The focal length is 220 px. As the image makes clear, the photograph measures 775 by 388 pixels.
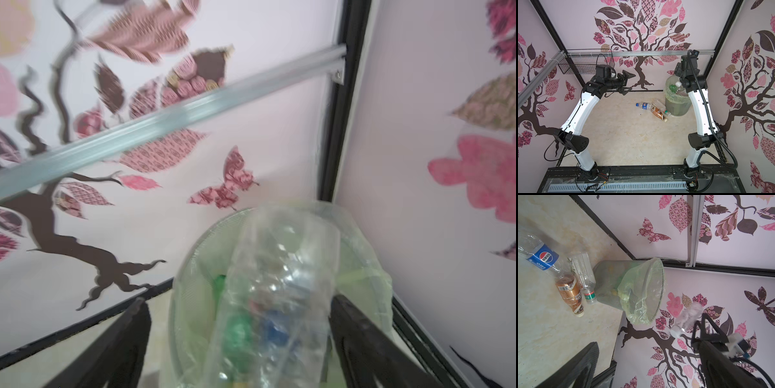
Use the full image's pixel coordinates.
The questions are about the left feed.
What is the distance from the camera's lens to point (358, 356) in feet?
0.268

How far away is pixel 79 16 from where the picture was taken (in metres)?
0.229

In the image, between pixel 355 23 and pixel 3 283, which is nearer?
pixel 355 23

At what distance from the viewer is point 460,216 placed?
1.161 ft

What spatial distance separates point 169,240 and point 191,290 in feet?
0.910

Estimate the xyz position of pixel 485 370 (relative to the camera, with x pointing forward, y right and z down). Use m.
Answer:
(0.432, 0.394, 0.287)

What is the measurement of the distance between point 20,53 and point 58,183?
19.1 cm

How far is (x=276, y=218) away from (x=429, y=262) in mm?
307

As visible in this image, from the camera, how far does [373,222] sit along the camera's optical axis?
21.55 inches

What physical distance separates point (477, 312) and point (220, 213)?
509mm

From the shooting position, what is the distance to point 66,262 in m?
0.450

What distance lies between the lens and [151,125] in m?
0.311

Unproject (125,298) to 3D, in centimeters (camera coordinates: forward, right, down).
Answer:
(58.9, -37.4, 27.3)

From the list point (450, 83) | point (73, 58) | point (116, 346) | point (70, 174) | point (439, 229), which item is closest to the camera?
point (116, 346)

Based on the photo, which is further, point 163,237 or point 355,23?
point 163,237

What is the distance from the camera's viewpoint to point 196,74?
1.085 ft

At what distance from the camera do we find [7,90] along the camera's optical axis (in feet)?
0.786
